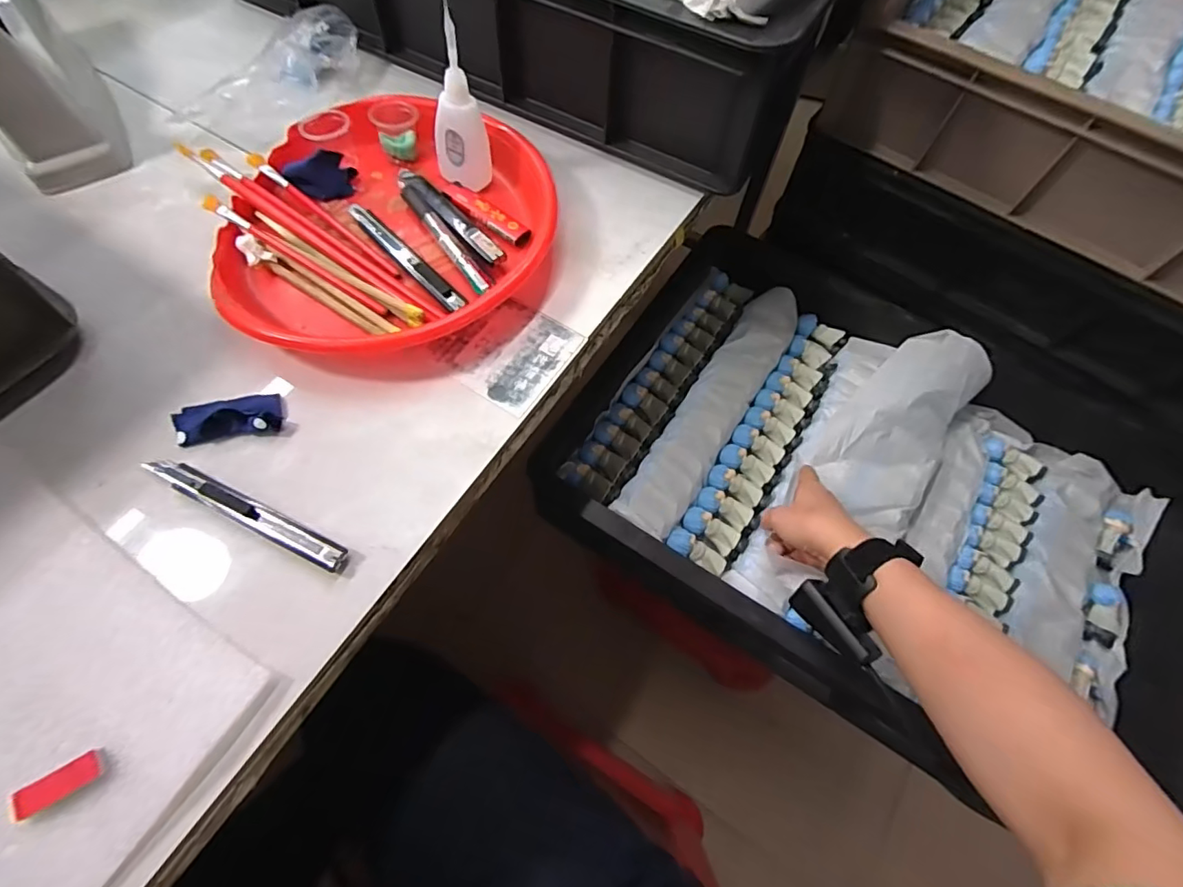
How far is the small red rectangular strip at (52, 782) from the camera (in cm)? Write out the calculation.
Edges: (9, 812), (105, 758)
True size ≈ 5.1 cm
Apparent size = √((105 − 9)² + (812 − 758)²) = 110 px
Focal length ≈ 530 px
Depth = focal length × true size / apparent size = 530 × 5.1 / 110 = 24.6 cm
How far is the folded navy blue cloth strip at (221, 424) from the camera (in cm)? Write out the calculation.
Edges: (173, 428), (285, 412)
True size ≈ 7.2 cm
Apparent size = √((285 − 173)² + (428 − 412)²) = 113 px
Depth = focal length × true size / apparent size = 530 × 7.2 / 113 = 33.8 cm
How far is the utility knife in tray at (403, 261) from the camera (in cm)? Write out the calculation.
Edges: (349, 205), (460, 308)
True size ≈ 11.2 cm
Apparent size = √((460 − 349)² + (308 − 205)²) = 151 px
Depth = focal length × true size / apparent size = 530 × 11.2 / 151 = 39.3 cm
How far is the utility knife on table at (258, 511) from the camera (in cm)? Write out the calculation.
Edges: (150, 462), (346, 566)
True size ≈ 13.1 cm
Apparent size = √((346 − 150)² + (566 − 462)²) = 222 px
Depth = focal length × true size / apparent size = 530 × 13.1 / 222 = 31.3 cm
